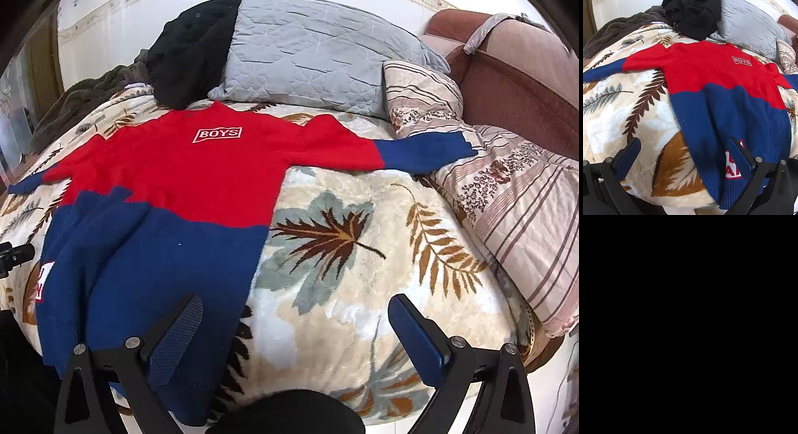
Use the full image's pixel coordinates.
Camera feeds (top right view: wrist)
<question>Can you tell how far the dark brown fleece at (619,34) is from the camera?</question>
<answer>around 377 mm</answer>
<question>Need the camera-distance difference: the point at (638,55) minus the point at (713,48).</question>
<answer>around -78 mm</answer>
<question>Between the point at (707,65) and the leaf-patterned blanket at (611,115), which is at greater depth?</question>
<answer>the point at (707,65)</answer>
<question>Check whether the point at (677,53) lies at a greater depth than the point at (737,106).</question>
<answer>yes</answer>
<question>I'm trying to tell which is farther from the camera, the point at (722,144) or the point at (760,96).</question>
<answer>the point at (760,96)</answer>
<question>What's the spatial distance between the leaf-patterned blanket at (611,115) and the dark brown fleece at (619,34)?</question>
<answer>around 565 mm</answer>
